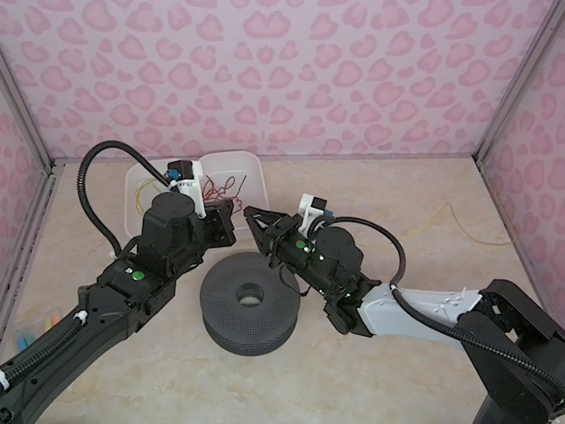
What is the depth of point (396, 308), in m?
0.607
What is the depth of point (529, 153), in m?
1.085
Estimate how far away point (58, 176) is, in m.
1.221
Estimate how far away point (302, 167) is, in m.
1.212
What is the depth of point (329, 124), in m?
1.186
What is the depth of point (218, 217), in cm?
68.3
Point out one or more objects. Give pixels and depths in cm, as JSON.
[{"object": "dark grey cable spool", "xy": [257, 323], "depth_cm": 86.3}]
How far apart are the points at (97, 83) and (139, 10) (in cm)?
22.2
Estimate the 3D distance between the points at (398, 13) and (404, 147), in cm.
39.9
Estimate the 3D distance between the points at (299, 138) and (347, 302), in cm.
62.3
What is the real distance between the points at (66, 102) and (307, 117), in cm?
60.5
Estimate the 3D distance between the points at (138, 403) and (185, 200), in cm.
45.5
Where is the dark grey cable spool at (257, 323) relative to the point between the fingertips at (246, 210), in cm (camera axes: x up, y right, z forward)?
-21.4, 2.2, 4.1
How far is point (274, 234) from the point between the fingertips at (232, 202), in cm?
10.3
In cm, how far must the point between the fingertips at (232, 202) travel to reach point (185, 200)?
19.1
